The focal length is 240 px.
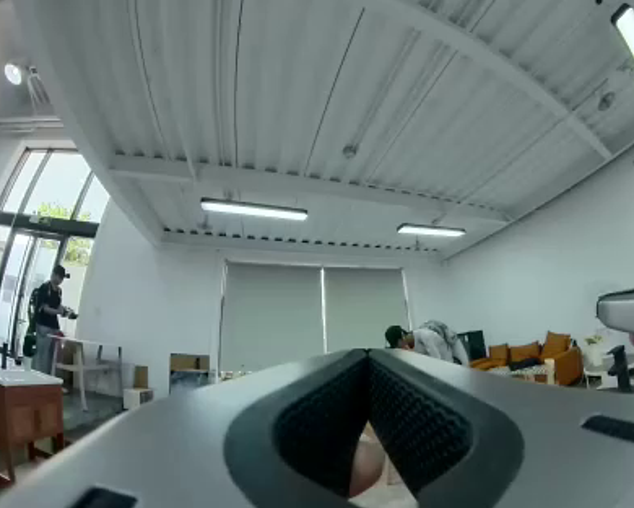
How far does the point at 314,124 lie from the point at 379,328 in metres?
3.785

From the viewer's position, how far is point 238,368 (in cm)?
382.4

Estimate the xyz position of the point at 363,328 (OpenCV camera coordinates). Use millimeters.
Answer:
(823, 1385, 4438)

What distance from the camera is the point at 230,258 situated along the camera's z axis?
14.067ft

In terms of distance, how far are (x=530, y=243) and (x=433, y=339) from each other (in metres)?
2.550

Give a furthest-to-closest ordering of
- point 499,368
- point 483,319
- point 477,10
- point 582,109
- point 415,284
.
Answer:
point 415,284
point 483,319
point 499,368
point 582,109
point 477,10

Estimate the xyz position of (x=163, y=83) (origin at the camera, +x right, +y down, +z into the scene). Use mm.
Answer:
(-1207, -1207, 1495)

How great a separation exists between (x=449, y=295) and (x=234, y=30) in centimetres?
551.0

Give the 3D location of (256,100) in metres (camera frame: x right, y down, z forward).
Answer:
(-0.509, -1.156, 1.691)

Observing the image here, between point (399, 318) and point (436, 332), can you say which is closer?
point (436, 332)

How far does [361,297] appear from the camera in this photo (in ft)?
15.148

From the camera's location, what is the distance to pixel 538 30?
0.823m

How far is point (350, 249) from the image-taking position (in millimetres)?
4617

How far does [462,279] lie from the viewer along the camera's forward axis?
4.449m

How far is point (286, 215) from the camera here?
8.944 ft

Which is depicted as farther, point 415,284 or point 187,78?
point 415,284

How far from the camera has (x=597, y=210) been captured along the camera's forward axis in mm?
1881

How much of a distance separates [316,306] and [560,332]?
395.9 centimetres

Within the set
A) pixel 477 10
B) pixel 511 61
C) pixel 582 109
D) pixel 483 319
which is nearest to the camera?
pixel 477 10

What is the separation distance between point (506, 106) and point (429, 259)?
391.7 centimetres

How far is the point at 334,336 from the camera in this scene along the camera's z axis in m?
4.302

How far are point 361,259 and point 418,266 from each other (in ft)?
4.289

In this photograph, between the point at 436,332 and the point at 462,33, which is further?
the point at 436,332
